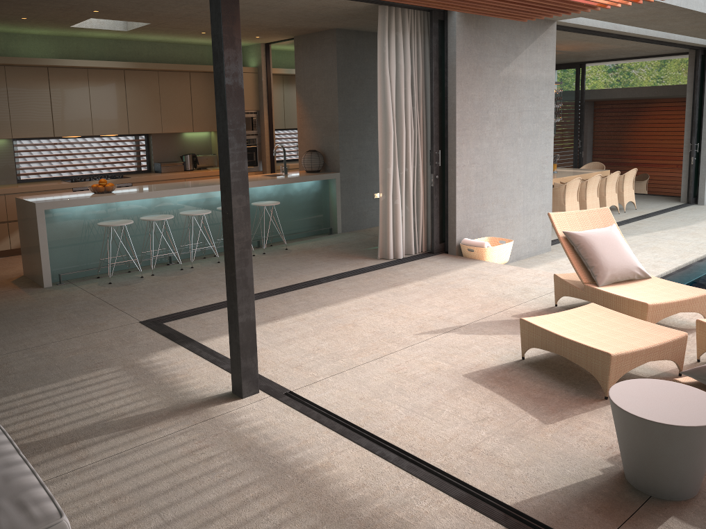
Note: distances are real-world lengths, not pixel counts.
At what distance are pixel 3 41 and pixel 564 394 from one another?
8.29 metres

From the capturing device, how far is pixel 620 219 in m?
11.4

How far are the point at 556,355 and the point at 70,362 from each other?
345cm

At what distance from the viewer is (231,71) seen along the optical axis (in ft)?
11.1

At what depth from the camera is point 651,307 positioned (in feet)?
15.0

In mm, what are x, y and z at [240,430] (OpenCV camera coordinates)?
(-618, 903, 3450)

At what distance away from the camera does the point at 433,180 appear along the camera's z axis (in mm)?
7386

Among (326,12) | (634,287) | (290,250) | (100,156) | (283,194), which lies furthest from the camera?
(100,156)

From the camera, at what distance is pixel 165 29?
8157 mm

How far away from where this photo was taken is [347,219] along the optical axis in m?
9.16

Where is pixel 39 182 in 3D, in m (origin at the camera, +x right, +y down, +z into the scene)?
(-4.38, -1.14, 8.53)

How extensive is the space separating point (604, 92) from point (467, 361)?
1345 cm

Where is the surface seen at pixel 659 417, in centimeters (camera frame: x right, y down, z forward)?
(131, 65, 269)

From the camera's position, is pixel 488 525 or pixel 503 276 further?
pixel 503 276

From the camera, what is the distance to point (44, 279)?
21.2 ft

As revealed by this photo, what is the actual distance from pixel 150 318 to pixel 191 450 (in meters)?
2.35

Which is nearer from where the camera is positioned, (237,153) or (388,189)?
(237,153)

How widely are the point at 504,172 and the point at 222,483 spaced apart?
239 inches

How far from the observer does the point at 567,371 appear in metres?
4.14

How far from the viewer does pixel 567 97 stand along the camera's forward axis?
15540 mm

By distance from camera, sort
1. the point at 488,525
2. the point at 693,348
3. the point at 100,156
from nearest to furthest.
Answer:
1. the point at 488,525
2. the point at 693,348
3. the point at 100,156

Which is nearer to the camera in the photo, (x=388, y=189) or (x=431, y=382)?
(x=431, y=382)

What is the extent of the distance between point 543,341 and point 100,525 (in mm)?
2799
